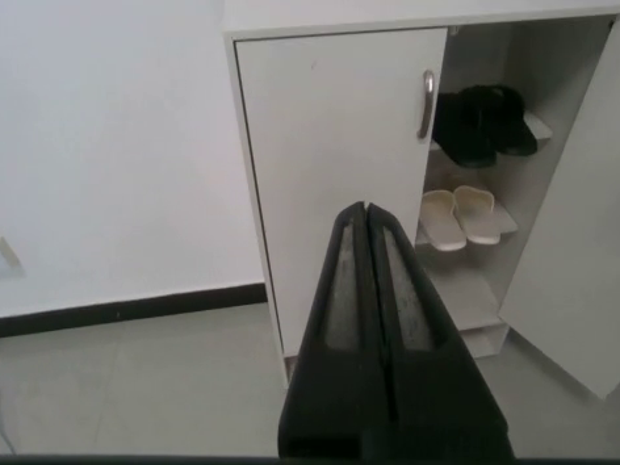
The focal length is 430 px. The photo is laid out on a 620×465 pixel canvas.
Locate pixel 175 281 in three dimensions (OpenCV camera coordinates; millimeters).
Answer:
(-338, 125, 1098)

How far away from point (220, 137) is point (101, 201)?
0.957 feet

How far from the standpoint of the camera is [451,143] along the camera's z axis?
66.6 centimetres

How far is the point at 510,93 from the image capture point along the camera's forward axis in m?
0.732

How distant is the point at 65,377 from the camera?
1.053 metres

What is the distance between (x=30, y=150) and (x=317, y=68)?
0.625 metres

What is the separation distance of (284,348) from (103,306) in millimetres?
536

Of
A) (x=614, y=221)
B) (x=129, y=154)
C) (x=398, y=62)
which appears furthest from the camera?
(x=129, y=154)

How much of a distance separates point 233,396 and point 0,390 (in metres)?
0.552

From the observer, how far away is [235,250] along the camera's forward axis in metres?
1.060

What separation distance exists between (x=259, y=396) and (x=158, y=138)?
606 millimetres

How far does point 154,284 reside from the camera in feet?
3.589

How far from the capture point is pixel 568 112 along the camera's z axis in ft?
2.204

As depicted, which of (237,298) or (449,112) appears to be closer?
(449,112)

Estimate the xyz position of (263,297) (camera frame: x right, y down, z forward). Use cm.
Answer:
(-12.6, 17.7, 117.4)

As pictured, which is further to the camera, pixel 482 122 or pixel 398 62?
pixel 482 122

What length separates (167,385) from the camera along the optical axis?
1.025 meters

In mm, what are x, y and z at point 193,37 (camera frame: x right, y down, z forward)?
(-197, -330, 741)

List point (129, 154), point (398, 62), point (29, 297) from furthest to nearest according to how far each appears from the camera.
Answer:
point (29, 297), point (129, 154), point (398, 62)

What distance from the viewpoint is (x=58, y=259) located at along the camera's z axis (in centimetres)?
100.5

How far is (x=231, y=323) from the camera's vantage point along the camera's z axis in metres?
1.138

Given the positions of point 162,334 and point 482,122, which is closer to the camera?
point 482,122

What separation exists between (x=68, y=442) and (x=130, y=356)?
0.214 m
